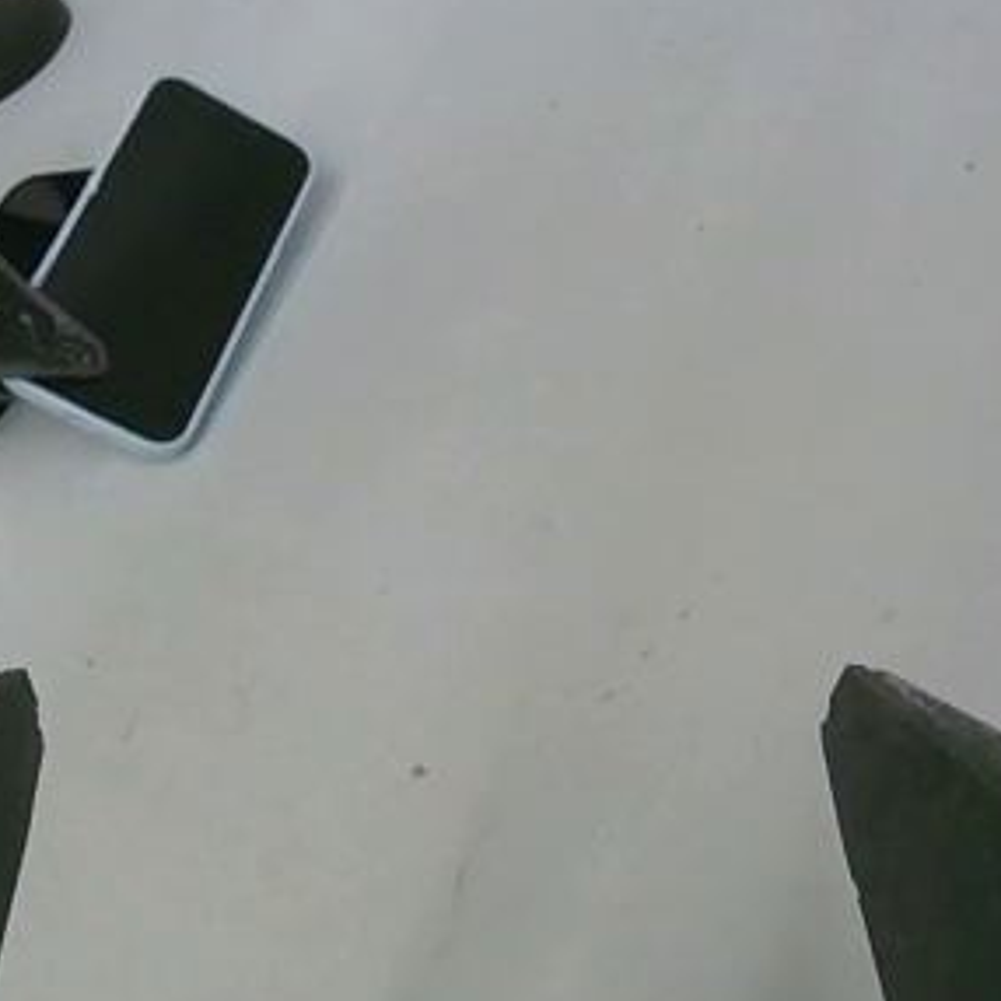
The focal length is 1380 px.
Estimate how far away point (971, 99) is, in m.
0.459
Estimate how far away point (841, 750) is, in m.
0.147
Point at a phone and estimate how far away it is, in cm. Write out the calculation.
Pixel: (173, 264)
Endpoints: (67, 221), (249, 311)
Span in pixels = √((249 − 67)² + (311 − 221)²) = 203 px
Physical span ≈ 8.1 cm
Depth = focal length × physical span ÷ span in pixels = 1380 × 8.1 ÷ 203 = 55.1 cm
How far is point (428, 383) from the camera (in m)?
0.478
